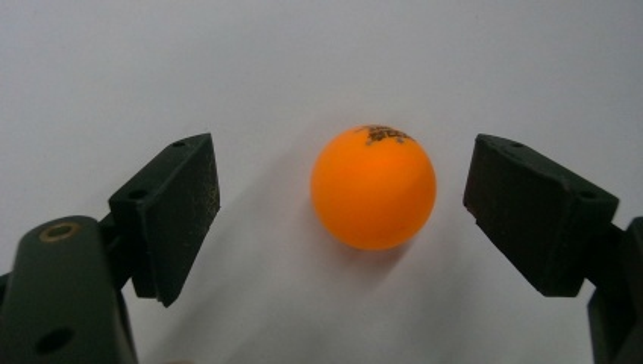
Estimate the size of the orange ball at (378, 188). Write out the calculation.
Real size: about 3.7 cm
Edge pixels: (311, 188), (435, 188)
Apparent size = 435 - 311 = 124 px
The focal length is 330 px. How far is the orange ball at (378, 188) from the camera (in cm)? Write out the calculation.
Depth = focal length * real size / apparent size = 330 * 3.7 / 124 = 9.8 cm
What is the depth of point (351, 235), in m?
0.099
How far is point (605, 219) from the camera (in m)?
0.069
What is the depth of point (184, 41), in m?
0.146
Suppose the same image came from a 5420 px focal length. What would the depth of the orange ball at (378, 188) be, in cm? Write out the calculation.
Depth = focal length * real size / apparent size = 5420 * 3.7 / 124 = 161.7 cm
